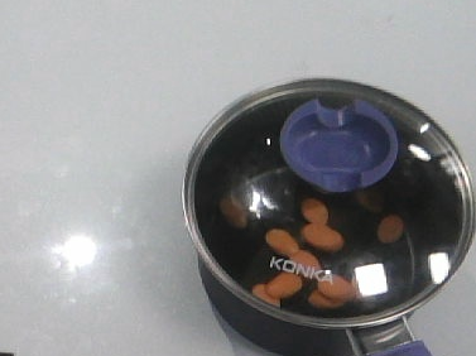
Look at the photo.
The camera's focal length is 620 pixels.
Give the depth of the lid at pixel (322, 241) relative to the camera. 35 centimeters
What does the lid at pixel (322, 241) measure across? 17 centimeters
